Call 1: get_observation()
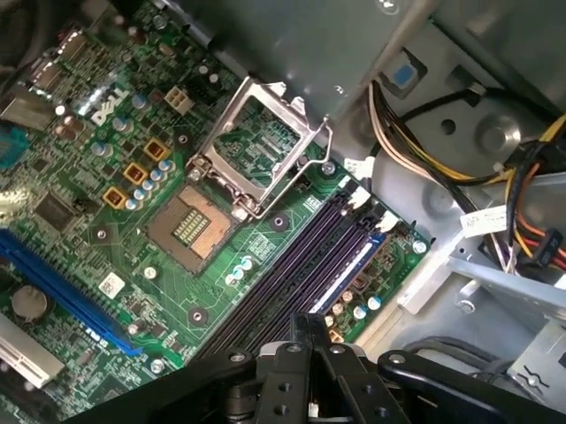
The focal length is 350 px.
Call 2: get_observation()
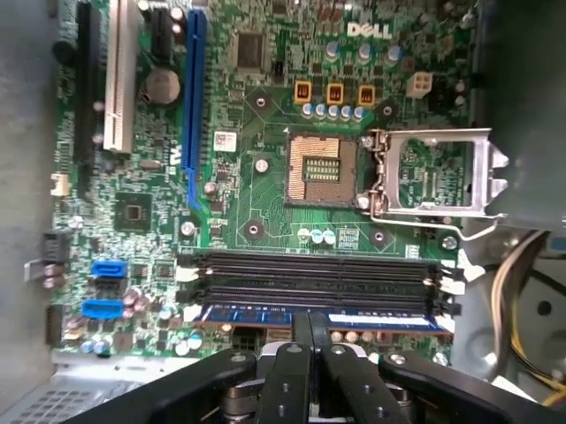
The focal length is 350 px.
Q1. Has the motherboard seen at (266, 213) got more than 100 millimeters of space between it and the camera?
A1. yes

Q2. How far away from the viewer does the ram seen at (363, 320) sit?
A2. The ram seen at (363, 320) is at a depth of 193 millimeters.

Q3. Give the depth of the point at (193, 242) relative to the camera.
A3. The point at (193, 242) has a depth from the camera of 209 millimeters.

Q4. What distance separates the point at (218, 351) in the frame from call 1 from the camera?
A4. From the lens, the point at (218, 351) in the frame from call 1 is about 204 millimeters away.

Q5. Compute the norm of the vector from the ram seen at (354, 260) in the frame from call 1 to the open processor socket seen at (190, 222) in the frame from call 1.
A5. Straight-line distance, the ram seen at (354, 260) in the frame from call 1 to the open processor socket seen at (190, 222) in the frame from call 1: 98 millimeters.

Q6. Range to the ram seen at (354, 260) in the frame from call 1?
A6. The z-distance from the camera to the ram seen at (354, 260) in the frame from call 1 is 192 millimeters.

